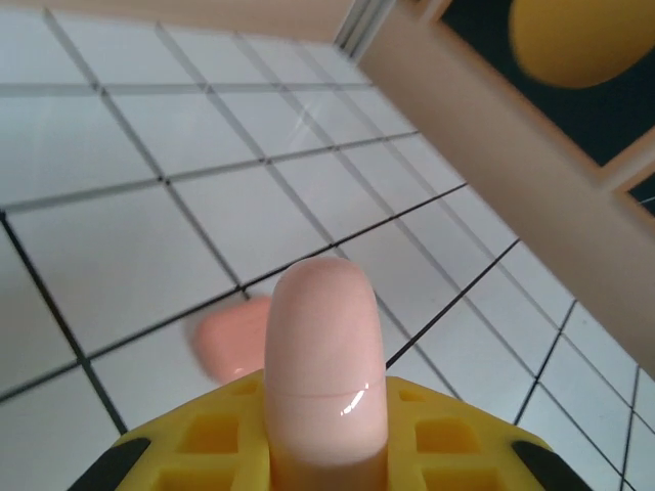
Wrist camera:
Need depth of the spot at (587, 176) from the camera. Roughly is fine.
21 inches

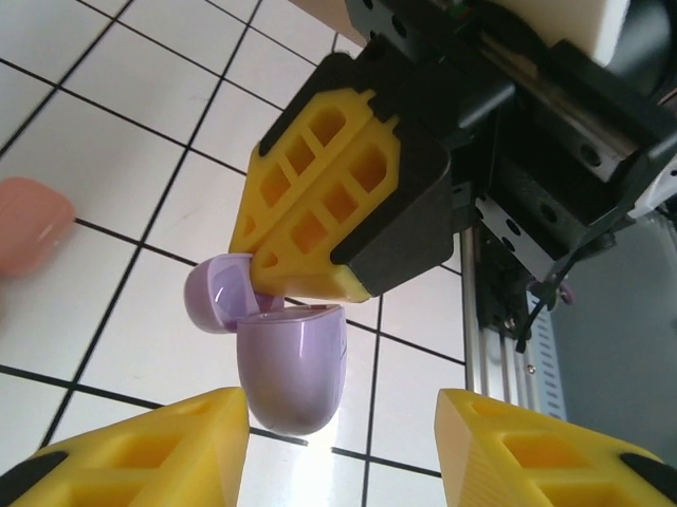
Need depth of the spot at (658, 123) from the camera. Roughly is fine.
3 inches

